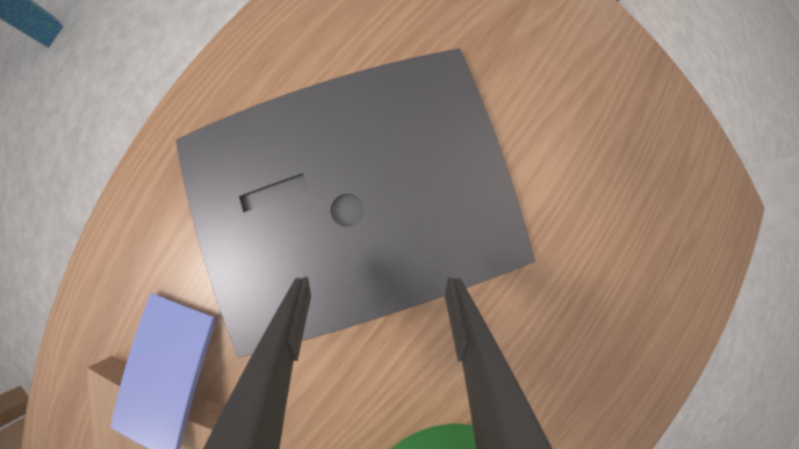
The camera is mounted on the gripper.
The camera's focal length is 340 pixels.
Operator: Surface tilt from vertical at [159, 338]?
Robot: Roughly 64 deg.
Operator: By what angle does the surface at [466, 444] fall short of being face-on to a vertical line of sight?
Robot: Roughly 90 deg.
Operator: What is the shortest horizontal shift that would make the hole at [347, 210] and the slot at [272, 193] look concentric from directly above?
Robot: Roughly 2 inches.
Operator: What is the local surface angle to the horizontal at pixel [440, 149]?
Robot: Roughly 0 deg.
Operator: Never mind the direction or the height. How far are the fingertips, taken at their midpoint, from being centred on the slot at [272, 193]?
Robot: Roughly 3 inches.
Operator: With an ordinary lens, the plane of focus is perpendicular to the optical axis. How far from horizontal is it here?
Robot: Roughly 5 deg.
